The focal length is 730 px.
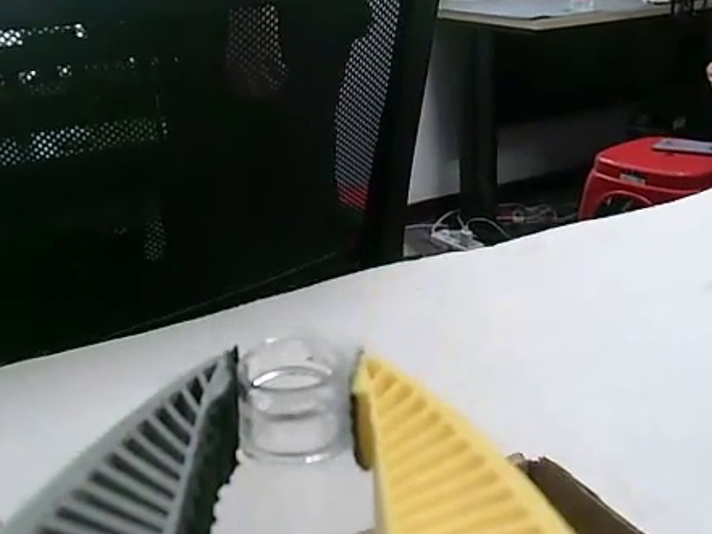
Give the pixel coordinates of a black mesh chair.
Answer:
(121,125)

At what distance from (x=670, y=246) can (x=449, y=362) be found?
178mm

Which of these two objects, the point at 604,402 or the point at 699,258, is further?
the point at 699,258

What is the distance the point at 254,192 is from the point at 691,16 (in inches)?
64.91

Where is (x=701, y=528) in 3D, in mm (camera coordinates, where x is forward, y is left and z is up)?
(267, -120, -90)

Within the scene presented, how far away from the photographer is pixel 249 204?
23.80 inches

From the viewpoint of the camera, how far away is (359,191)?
0.647 metres

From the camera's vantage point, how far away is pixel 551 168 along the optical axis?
2536 millimetres

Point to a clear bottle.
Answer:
(294, 399)

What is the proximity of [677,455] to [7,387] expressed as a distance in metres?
0.311

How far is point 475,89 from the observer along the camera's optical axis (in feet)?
7.495

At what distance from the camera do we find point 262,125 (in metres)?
0.571

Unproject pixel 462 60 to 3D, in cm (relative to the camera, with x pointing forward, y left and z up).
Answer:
(234.6, -34.4, 66.7)

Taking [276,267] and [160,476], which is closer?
[160,476]

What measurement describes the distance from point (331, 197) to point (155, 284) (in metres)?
0.168

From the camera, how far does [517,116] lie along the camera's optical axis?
7.707 ft

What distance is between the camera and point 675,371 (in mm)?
345

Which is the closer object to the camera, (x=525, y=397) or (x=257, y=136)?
(x=525, y=397)

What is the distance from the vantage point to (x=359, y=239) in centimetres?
66.9
